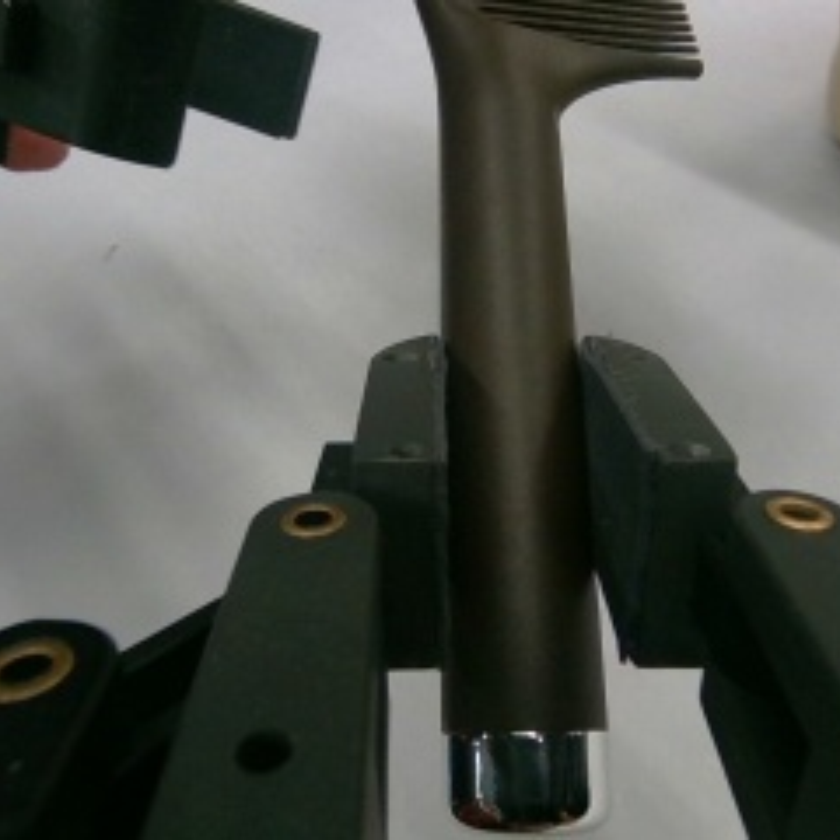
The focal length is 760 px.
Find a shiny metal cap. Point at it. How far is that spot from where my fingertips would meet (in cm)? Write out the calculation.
Where the fingertips would meet: at (517, 463), depth: about 11.2 cm
Shiny metal cap: at (523, 775), depth: about 8.1 cm
Forward = object depth - fingertip depth = 8.1 - 11.2 = -3.1 cm
Right of the fingertips: about -0.2 cm
Down from the fingertips: about 3.1 cm
Total distance = sqrt(forward^2 + right^2 + down^2) = sqrt((-3.1)^2 + (-0.2)^2 + 3.1^2) = 4.4 cm
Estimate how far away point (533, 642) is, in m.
0.09
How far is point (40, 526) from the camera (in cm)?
22.9
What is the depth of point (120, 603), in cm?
20.8
